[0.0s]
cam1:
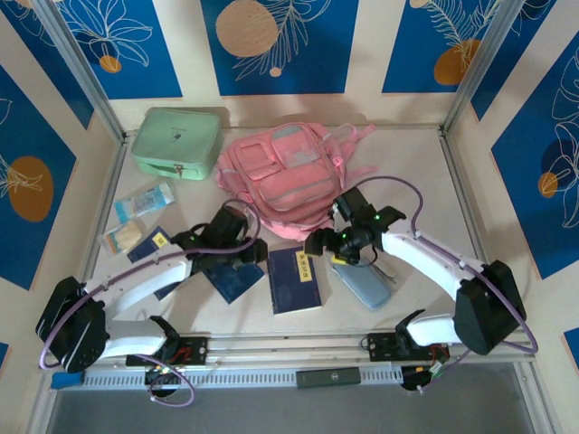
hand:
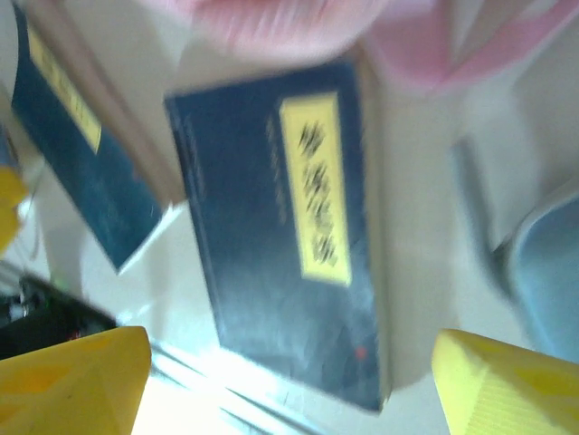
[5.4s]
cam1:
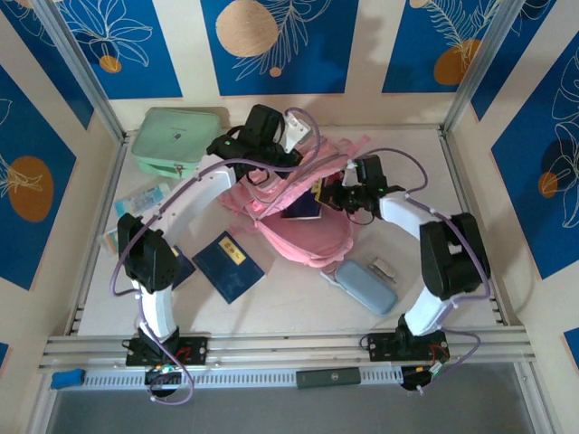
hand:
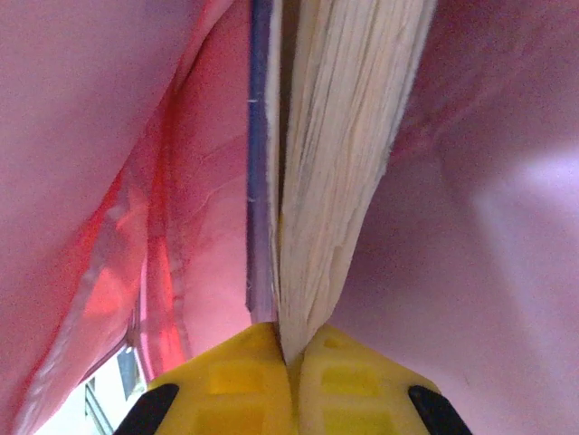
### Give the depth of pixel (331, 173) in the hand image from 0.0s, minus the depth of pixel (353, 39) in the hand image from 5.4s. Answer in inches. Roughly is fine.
4 in.

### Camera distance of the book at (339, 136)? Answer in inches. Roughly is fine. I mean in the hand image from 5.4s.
3 in.

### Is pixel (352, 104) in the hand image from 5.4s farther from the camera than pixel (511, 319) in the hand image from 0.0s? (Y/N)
N.

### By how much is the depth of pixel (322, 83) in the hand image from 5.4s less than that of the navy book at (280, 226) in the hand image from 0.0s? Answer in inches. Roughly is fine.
5 in.

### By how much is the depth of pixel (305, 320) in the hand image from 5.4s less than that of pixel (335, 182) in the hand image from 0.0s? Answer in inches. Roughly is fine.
3 in.

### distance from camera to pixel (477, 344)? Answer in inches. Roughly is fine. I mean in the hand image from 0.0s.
3 in.

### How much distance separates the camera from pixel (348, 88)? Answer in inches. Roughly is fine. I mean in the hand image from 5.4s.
3 in.

